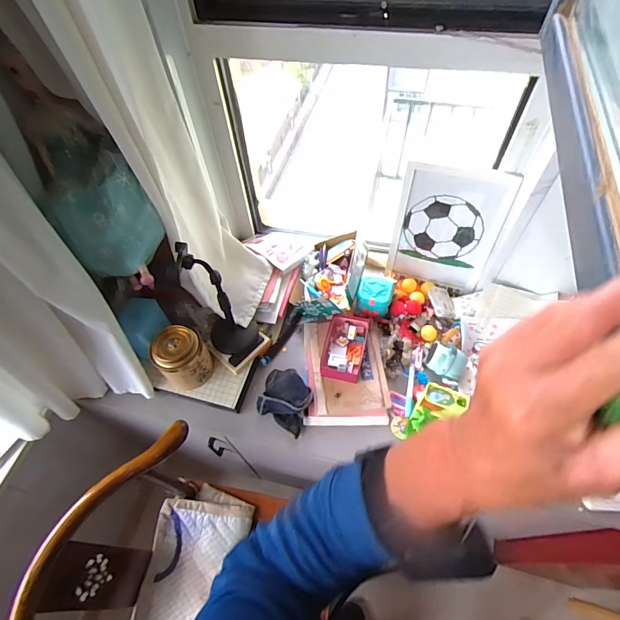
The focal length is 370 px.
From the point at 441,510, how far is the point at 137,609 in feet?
2.926

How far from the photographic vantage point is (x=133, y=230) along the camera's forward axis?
68.4 cm

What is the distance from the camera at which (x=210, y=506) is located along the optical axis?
3.190ft

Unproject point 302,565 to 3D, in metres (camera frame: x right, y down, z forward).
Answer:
(-0.006, 0.192, 0.281)

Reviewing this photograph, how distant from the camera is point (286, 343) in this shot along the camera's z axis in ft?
3.072

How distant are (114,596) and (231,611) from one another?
2.411 feet

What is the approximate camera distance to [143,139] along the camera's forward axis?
24.02 inches

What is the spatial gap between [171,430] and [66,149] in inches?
22.08

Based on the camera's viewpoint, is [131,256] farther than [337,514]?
Yes

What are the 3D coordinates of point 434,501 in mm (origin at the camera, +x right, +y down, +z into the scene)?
(81, 125, 245)

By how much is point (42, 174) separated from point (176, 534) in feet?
2.770

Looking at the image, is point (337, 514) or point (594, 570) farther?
point (594, 570)

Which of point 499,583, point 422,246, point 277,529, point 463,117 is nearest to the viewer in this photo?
point 277,529

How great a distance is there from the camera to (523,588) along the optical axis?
46.31 inches

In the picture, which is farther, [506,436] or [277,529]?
[277,529]

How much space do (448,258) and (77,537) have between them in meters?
0.980

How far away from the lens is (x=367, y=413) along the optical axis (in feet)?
2.655

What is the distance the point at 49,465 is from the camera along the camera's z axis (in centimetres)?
87.2

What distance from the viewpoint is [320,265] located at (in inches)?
39.25

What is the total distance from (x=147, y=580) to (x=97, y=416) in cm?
38.4

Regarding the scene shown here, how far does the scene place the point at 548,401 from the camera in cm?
17.8

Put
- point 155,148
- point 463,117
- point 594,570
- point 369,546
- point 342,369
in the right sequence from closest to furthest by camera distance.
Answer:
1. point 369,546
2. point 155,148
3. point 342,369
4. point 594,570
5. point 463,117

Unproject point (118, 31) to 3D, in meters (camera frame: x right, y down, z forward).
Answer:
(-0.266, -0.387, 0.520)
